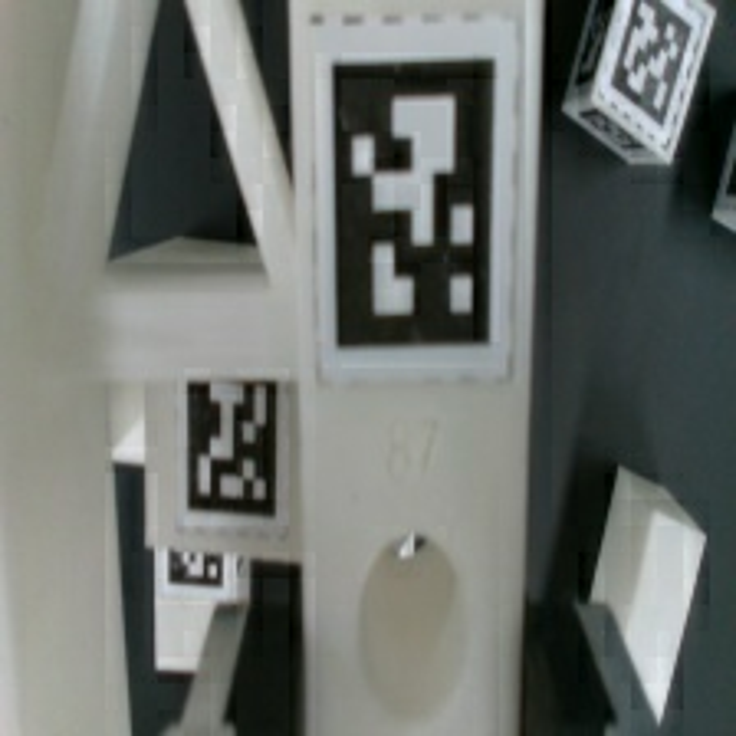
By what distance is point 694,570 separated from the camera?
0.627ft

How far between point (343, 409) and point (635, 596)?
165 millimetres

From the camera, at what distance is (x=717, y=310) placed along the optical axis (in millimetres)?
212

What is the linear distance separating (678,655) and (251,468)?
204 millimetres

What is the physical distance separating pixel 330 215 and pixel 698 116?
0.193 m

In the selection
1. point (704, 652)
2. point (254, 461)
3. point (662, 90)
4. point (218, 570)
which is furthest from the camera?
point (704, 652)

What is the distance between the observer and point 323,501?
73 mm

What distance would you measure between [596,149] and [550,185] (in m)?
0.019

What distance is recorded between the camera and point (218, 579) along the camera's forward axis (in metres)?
0.199

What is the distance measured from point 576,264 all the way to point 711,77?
64 millimetres

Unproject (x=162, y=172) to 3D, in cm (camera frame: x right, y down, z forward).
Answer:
(-8.5, -4.3, 20.9)

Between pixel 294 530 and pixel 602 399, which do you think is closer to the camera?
pixel 294 530

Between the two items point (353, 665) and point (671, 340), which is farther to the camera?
point (671, 340)

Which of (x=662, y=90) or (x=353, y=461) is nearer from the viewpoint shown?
(x=353, y=461)

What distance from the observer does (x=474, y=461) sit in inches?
2.84

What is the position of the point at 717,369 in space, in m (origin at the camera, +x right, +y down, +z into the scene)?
(0.142, 0.002, 0.214)

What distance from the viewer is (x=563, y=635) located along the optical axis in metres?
0.078

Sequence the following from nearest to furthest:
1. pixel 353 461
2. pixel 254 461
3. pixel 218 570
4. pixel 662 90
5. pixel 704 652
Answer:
pixel 353 461, pixel 254 461, pixel 662 90, pixel 218 570, pixel 704 652

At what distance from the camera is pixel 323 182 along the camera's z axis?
0.227ft

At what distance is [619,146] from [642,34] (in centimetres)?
2.8

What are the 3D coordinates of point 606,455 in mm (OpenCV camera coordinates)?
(98, 22, 219)

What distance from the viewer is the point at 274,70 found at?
0.203 m

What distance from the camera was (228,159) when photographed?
209 millimetres
